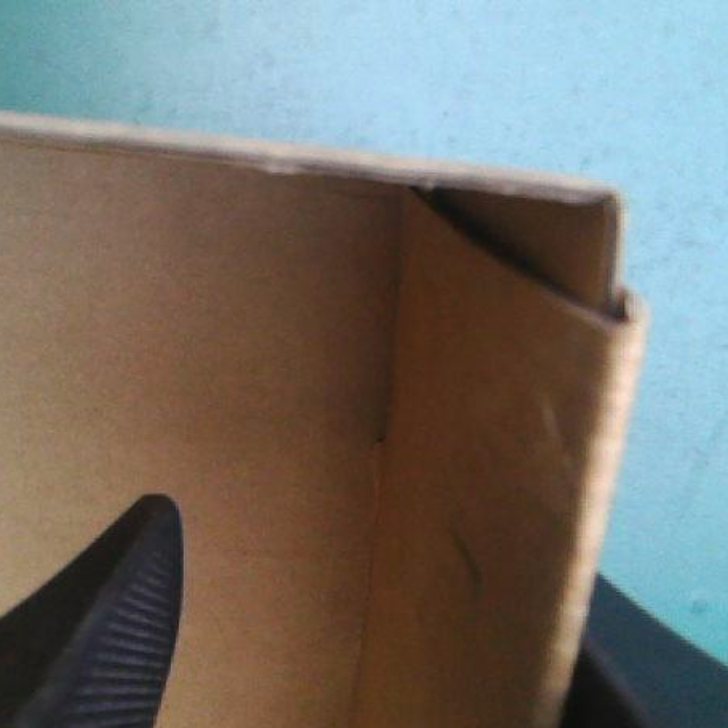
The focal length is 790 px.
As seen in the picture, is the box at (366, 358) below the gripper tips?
no
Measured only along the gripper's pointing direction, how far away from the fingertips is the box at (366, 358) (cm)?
approximately 7.6 cm
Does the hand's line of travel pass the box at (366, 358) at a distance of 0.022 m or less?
yes
